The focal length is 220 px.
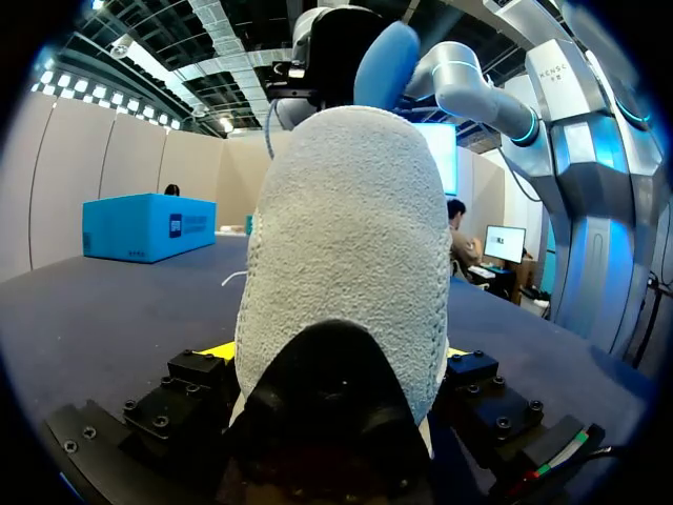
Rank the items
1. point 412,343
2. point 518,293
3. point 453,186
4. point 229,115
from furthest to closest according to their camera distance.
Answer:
point 229,115
point 518,293
point 453,186
point 412,343

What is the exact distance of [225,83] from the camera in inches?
125.83

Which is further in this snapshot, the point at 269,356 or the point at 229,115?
the point at 229,115

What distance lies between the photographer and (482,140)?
296.8cm

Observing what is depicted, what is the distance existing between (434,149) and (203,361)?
1994mm

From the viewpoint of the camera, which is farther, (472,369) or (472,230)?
(472,230)

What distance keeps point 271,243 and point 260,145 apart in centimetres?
275.9

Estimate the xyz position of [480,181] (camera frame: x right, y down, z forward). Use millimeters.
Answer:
(1731, -908, 2123)

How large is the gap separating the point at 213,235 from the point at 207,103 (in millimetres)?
5446

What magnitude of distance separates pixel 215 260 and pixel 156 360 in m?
0.363

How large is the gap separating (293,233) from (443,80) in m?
0.497

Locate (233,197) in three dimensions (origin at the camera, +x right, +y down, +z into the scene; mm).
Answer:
(-1198, -722, 2394)

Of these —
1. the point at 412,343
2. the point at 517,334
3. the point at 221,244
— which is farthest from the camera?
the point at 221,244

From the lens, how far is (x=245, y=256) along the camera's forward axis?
0.508 m

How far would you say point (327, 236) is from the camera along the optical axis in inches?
2.18

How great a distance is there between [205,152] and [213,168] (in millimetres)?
252

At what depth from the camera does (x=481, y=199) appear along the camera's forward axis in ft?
7.088

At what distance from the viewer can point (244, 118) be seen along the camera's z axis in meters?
4.472

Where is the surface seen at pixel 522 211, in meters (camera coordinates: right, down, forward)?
(2.405, -0.588, 2.053)

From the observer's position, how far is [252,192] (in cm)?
240.9

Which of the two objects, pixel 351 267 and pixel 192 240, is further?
pixel 192 240

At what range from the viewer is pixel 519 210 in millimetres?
2086

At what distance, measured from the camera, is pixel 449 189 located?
5.183 feet
